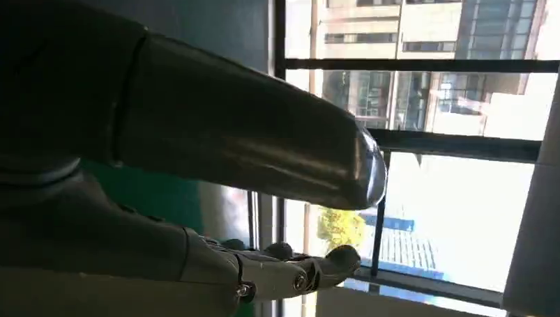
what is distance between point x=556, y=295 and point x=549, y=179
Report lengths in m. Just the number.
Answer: 0.58
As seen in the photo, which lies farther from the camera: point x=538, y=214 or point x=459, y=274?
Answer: point x=459, y=274
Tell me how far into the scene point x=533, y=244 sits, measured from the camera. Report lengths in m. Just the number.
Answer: 1.45
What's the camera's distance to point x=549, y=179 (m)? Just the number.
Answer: 1.37
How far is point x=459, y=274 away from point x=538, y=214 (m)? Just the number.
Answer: 0.64
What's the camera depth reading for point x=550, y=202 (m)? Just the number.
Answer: 1.39
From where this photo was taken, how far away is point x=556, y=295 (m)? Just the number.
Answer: 1.44
